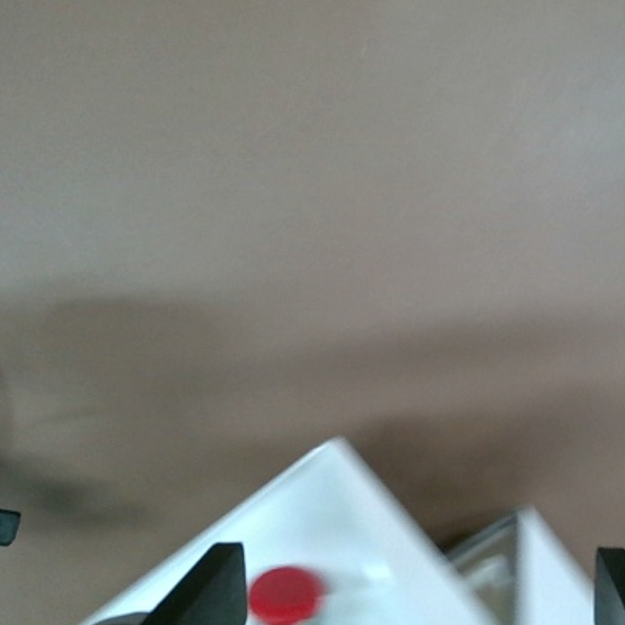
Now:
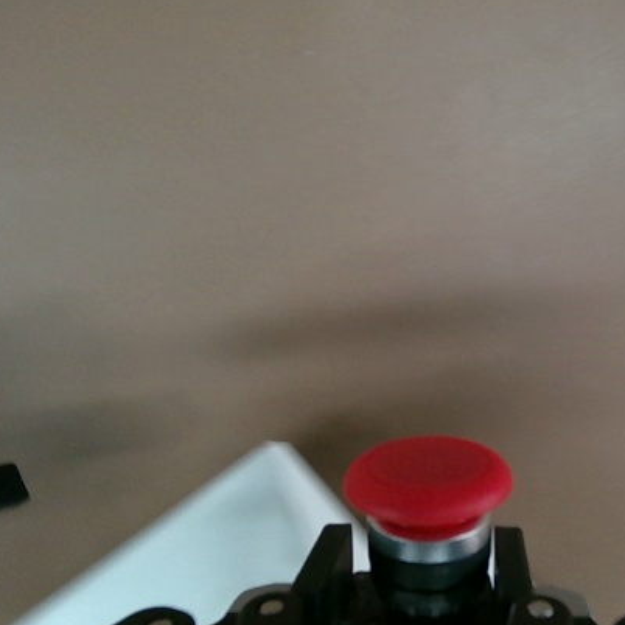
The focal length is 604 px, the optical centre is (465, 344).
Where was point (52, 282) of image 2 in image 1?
[123, 291]
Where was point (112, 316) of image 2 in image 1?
[179, 323]
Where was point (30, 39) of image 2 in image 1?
[105, 57]
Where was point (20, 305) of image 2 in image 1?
[94, 314]
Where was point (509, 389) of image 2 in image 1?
[579, 391]
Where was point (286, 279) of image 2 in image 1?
[348, 281]
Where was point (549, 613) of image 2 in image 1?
on the gripper
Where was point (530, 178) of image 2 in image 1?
[598, 167]
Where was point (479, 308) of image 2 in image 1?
[546, 306]
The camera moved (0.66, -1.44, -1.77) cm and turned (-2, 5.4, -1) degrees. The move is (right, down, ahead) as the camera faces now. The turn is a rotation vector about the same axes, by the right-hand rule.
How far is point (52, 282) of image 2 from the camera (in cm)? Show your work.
Same point in image 1: (123, 291)
Lens distortion: small
With the camera's turn undone = (123, 291) rotated by (2, -5.4, 1) degrees = (43, 259)
Disparity in y = 259 - 282 = -23 px
Pixels from centre = 259 - 344 = -85 px
Depth = (focal length * move down - pixels from centre * move ahead) / disparity = (604 * (-1.44) - (-85) * (-1.77)) / (-23) = (-869.76 - 150.45) / (-23) = -1020.21 / (-23) = 44.4 cm
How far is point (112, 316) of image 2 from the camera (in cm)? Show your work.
Same point in image 1: (179, 323)
Lens distortion: small
With the camera's turn undone = (179, 323) rotated by (2, -5.4, 1) degrees = (106, 294)
Disparity in y = 294 - 316 = -22 px
Pixels from centre = 294 - 344 = -50 px
Depth = (focal length * move down - pixels from centre * move ahead) / disparity = (604 * (-1.44) - (-50) * (-1.77)) / (-22) = (-869.76 - 88.5) / (-22) = -958.26 / (-22) = 43.6 cm
